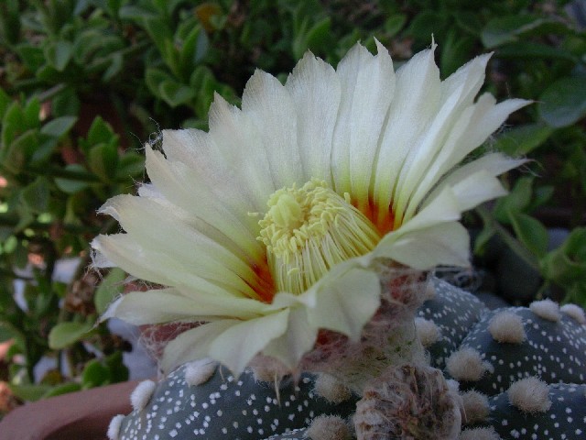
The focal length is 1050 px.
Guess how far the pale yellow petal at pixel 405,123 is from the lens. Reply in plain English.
The camera is separated from the pale yellow petal at pixel 405,123 by 14.9 cm.
